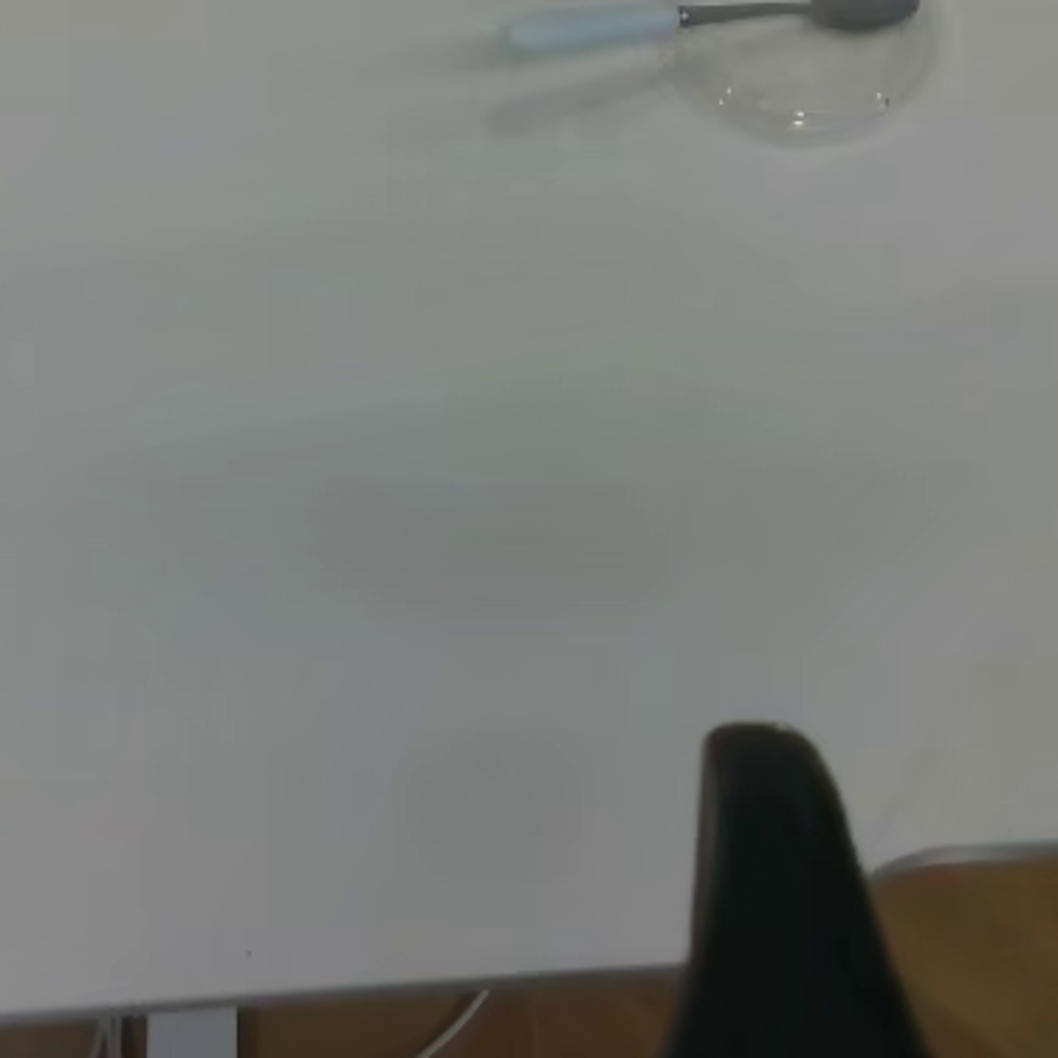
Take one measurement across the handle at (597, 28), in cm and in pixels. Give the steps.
Actual span ≈ 5.8 cm
Edges: (503, 37), (677, 21)
Span in the image = sqrt((677 - 503)^2 + (37 - 21)^2) = 175 px
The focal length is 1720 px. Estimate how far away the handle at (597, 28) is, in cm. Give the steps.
Depth = focal length * actual span / span in the image = 1720 * 5.8 / 175 = 57.0 cm
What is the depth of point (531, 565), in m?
0.500
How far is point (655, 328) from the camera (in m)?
0.530
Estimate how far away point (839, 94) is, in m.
0.562
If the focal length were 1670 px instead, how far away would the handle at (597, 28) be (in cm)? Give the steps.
Depth = focal length * actual span / span in the image = 1670 * 5.8 / 175 = 55.3 cm
